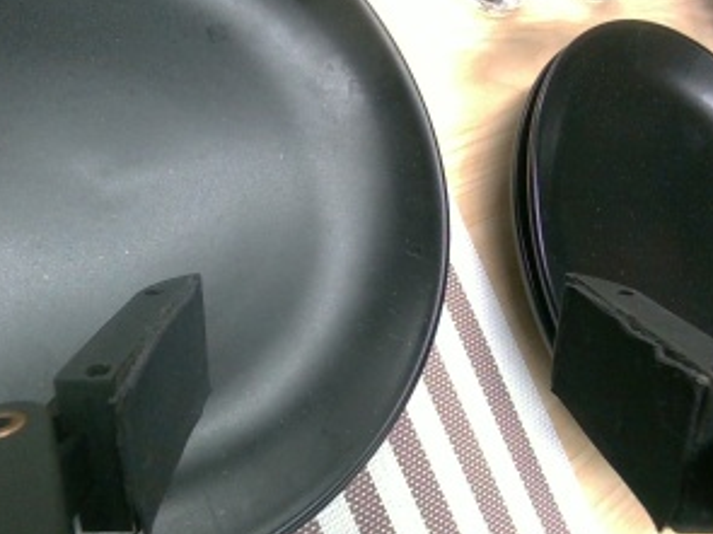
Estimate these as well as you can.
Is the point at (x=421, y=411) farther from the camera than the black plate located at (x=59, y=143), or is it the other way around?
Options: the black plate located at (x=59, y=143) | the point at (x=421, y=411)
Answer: the point at (x=421, y=411)
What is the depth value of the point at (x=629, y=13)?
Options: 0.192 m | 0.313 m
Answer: 0.313 m
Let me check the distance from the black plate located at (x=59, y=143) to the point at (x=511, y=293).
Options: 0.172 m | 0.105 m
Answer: 0.172 m
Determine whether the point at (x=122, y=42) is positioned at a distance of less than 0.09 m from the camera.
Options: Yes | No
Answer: No
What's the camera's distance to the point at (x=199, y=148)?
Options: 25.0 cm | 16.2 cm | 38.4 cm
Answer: 16.2 cm
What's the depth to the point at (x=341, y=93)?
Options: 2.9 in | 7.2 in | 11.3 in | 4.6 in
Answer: 7.2 in
